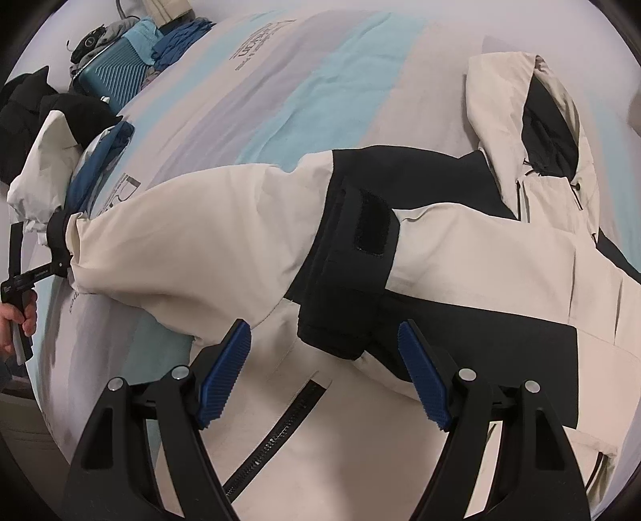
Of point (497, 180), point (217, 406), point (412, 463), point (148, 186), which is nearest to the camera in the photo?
point (217, 406)

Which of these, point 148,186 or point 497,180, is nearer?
point 497,180

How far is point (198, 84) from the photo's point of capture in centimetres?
38.5

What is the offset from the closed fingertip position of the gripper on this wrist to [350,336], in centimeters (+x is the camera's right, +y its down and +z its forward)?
(1.4, 1.1, 2.7)

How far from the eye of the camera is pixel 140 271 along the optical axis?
0.658 ft

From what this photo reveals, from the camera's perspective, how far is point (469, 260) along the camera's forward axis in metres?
0.167

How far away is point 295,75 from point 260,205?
11.71 inches

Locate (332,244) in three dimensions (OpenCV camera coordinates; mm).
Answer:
(4, -14, 171)

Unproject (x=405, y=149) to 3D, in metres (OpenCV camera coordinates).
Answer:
(0.069, -0.101, 0.192)

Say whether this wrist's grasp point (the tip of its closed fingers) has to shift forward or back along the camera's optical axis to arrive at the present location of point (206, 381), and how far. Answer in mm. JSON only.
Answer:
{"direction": "back", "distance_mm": 62}

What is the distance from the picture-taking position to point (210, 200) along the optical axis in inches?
8.66

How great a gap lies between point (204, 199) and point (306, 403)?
0.690 feet

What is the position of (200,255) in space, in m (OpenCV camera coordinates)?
(-0.112, -0.008, 0.198)

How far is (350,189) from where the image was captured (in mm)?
172

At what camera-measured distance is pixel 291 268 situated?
0.182 metres

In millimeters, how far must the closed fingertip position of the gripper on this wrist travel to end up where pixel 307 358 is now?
59

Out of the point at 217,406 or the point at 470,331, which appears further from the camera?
the point at 470,331

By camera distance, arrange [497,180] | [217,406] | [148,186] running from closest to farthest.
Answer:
1. [217,406]
2. [497,180]
3. [148,186]

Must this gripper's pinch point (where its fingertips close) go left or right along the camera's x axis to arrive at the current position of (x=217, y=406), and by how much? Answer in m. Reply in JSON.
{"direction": "left", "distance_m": 0.038}

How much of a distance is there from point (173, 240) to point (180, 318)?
0.082 m

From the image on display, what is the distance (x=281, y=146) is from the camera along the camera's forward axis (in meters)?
0.272

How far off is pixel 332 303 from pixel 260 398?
0.097 meters

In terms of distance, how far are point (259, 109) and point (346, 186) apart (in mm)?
249

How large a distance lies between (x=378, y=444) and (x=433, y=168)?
0.232 m

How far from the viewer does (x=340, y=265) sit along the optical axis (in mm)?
170

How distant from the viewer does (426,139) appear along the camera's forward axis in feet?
0.819
